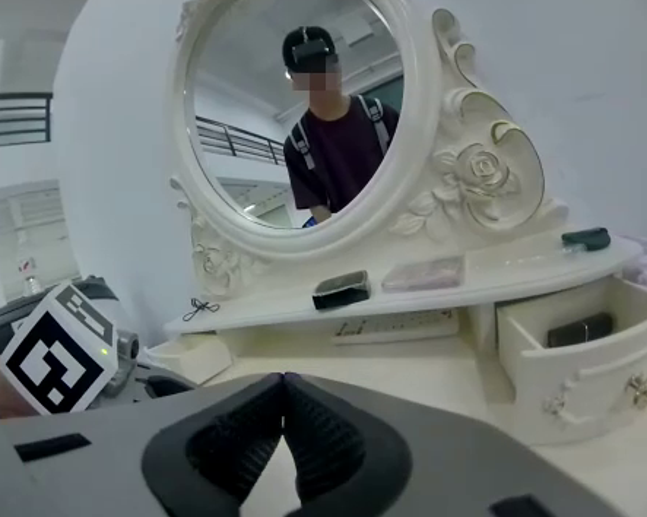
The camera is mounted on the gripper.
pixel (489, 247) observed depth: 26.6 centimeters
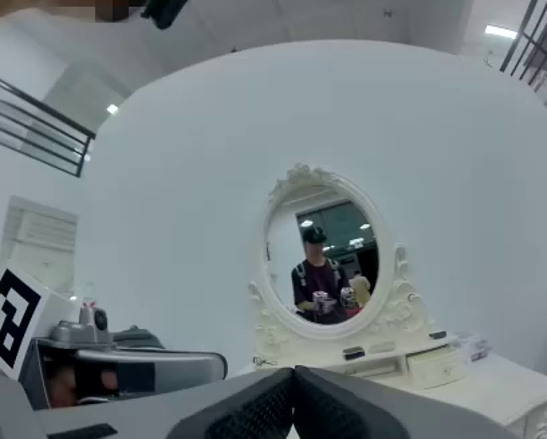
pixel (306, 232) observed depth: 82.2 centimeters
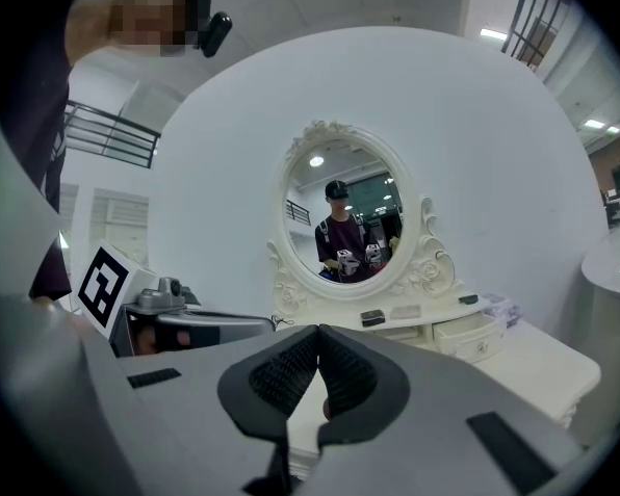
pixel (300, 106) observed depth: 61.0 centimeters
